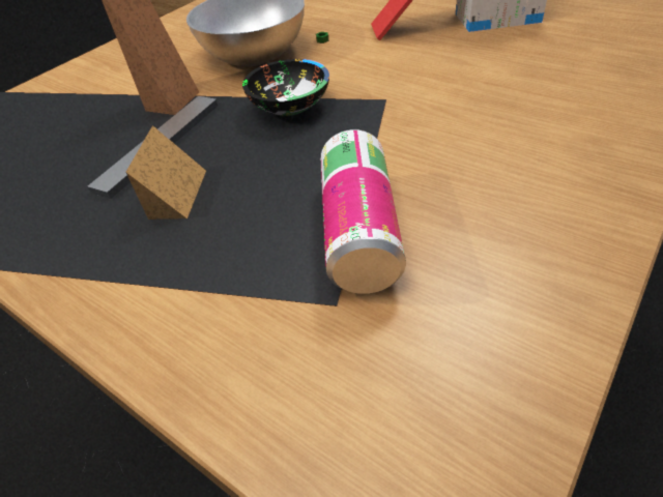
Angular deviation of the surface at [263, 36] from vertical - 12°
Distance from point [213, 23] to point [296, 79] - 185 millimeters
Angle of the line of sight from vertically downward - 45°
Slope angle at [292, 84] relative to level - 42°
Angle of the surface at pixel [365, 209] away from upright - 84°
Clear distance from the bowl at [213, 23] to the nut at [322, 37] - 28 millimeters
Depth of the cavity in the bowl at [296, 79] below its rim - 27 millimeters
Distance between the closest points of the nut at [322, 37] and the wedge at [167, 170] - 286 millimeters
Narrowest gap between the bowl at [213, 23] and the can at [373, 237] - 223 millimeters
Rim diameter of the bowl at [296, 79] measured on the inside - 81 millimeters
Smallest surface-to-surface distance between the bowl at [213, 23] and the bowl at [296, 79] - 39 millimeters
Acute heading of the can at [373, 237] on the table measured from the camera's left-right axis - 88°
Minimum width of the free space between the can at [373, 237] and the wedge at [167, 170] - 117 millimeters
